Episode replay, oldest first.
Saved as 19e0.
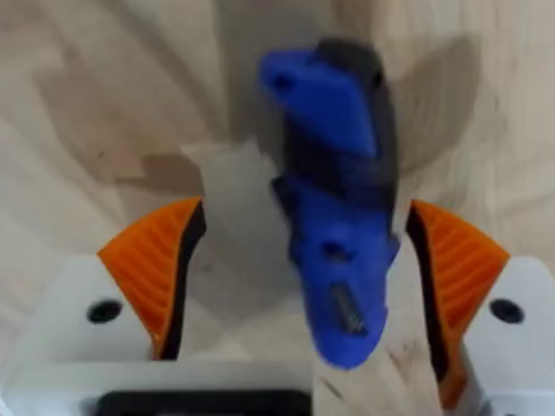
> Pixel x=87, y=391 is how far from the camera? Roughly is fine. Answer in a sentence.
I'd estimate 0.10 m.
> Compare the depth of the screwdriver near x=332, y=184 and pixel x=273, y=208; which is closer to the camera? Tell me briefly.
Going with the screwdriver near x=332, y=184.
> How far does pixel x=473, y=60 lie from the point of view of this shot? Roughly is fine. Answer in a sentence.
That's 0.17 m.
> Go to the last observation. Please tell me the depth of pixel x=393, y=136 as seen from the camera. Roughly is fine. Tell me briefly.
0.19 m.
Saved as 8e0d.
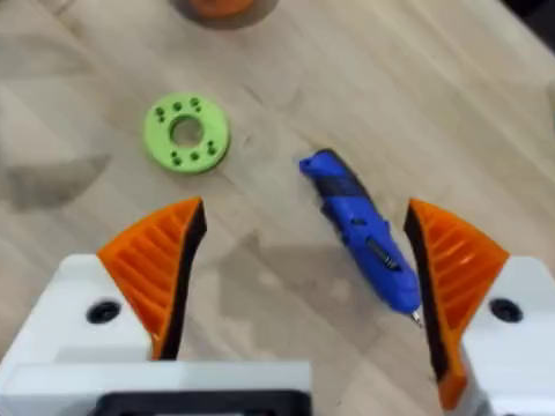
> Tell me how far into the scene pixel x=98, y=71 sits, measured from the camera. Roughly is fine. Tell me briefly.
Around 0.47 m.
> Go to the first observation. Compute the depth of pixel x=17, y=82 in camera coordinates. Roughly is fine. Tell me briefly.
Roughly 0.16 m from the viewpoint.
